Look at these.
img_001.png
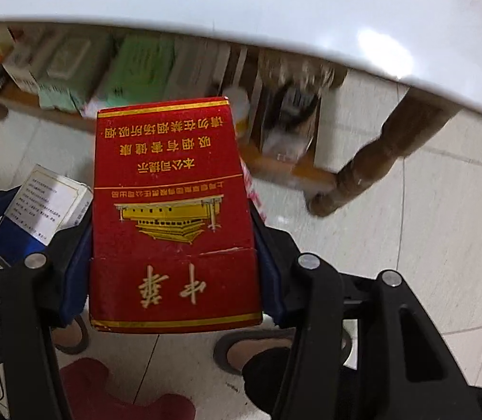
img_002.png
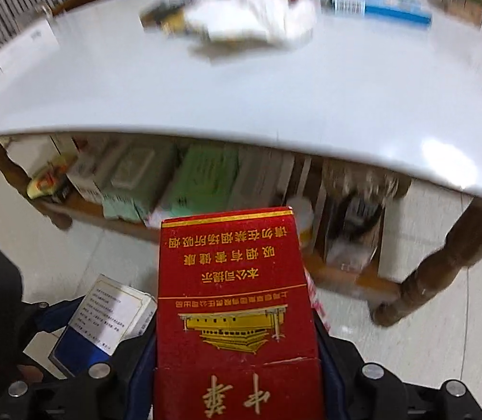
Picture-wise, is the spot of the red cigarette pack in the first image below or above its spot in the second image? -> above
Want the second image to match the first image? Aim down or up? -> down
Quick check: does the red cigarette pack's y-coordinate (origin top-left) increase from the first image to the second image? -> yes
